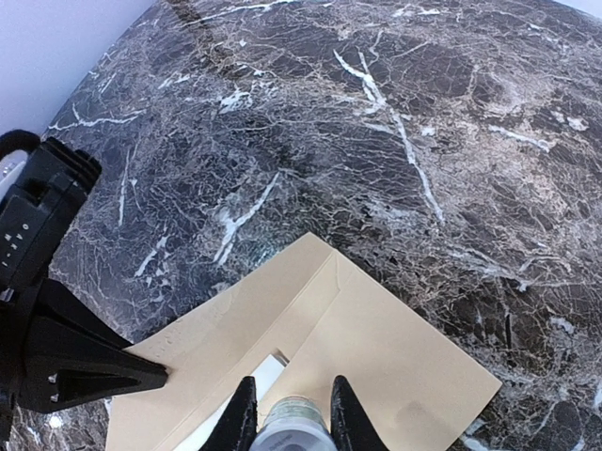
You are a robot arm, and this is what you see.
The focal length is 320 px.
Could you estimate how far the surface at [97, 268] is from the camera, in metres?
0.238 m
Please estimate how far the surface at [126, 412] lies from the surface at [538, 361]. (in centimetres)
24.0 cm
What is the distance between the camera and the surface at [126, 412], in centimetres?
16.7 cm
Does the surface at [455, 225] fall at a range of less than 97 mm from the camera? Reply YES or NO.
NO
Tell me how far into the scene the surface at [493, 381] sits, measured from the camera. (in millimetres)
121 mm
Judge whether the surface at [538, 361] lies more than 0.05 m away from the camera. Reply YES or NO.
YES
